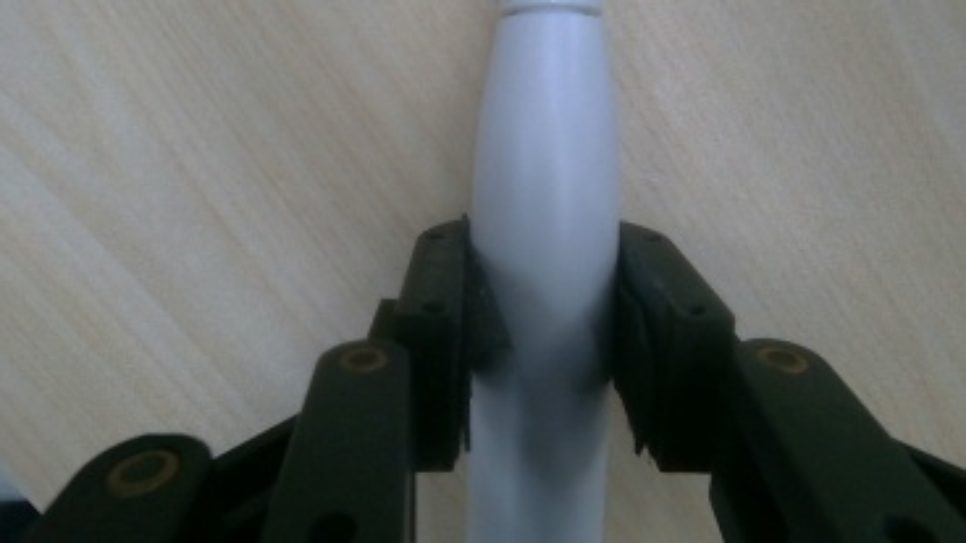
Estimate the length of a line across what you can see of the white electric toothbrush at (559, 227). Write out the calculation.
True size ≈ 2.2 cm
Edge pixels: (471, 227), (618, 228)
Size in the image = √((618 - 471)² + (228 - 227)²) = 147 px
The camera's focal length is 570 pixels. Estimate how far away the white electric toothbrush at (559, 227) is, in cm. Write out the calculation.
Distance = focal length · true size / size in the image = 570 · 2.2 / 147 = 8.5 cm
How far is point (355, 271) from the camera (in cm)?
11.5
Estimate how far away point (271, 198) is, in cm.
11.1
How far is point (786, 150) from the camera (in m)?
0.111
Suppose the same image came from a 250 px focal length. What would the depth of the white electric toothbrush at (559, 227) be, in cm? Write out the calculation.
Distance = focal length · true size / size in the image = 250 · 2.2 / 147 = 3.7 cm
